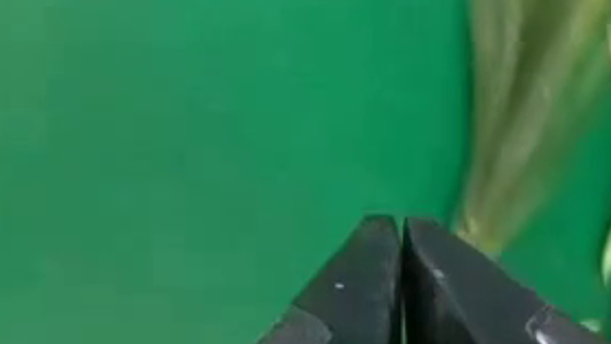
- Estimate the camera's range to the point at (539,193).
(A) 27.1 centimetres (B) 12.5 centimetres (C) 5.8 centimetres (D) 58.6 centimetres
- (A) 27.1 centimetres
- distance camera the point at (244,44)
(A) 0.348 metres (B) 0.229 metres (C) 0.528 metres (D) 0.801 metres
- (B) 0.229 metres
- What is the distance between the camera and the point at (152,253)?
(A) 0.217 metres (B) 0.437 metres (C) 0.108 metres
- (A) 0.217 metres
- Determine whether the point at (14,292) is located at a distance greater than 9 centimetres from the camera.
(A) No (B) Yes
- (B) Yes
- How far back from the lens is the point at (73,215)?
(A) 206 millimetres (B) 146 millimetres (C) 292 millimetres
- (A) 206 millimetres
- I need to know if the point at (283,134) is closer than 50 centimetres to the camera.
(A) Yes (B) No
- (A) Yes
